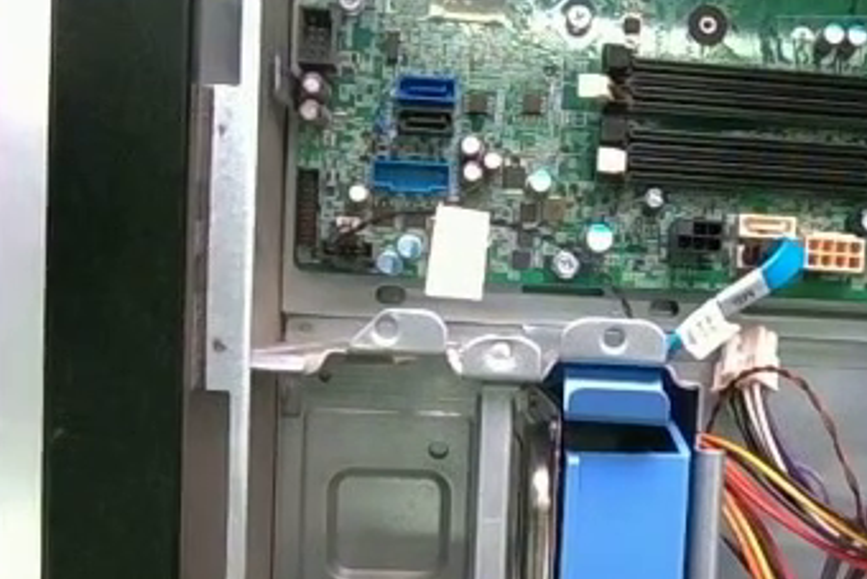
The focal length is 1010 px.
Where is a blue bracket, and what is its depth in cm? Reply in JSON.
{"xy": [626, 452], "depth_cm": 16.6}
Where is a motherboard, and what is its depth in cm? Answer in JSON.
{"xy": [615, 14], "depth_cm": 30.0}
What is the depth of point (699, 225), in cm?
30.2
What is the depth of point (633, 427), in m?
0.17
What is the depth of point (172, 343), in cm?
14.2
